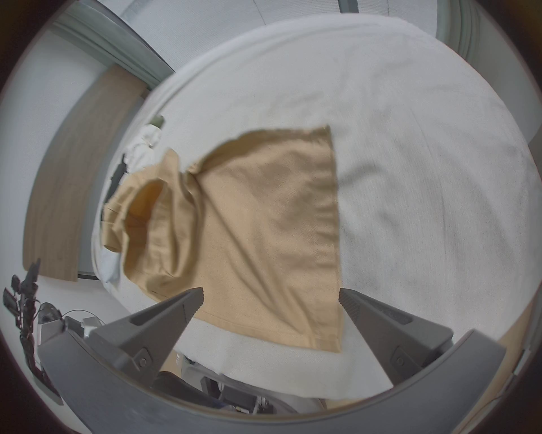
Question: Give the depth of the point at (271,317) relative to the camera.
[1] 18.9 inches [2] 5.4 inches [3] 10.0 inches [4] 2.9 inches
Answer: [2] 5.4 inches

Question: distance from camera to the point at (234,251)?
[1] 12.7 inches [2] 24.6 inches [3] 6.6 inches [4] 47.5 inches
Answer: [3] 6.6 inches

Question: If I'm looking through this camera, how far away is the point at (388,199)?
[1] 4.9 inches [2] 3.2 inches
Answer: [1] 4.9 inches

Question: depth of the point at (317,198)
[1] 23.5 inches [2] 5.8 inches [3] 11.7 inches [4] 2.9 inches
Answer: [2] 5.8 inches

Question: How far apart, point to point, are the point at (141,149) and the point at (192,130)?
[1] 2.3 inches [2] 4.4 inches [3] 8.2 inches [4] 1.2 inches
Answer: [3] 8.2 inches

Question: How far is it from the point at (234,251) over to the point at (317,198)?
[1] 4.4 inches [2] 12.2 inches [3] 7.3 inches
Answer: [1] 4.4 inches

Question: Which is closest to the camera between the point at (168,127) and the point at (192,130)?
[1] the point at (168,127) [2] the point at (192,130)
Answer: [2] the point at (192,130)

